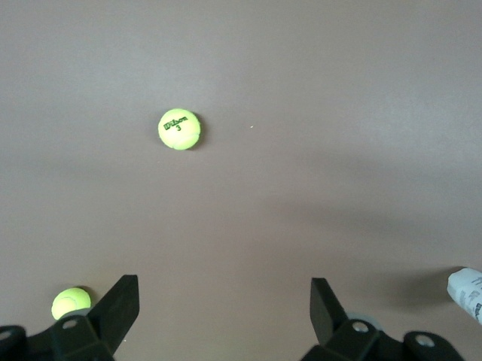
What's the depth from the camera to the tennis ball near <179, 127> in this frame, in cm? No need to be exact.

47

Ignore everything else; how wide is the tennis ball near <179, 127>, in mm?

67

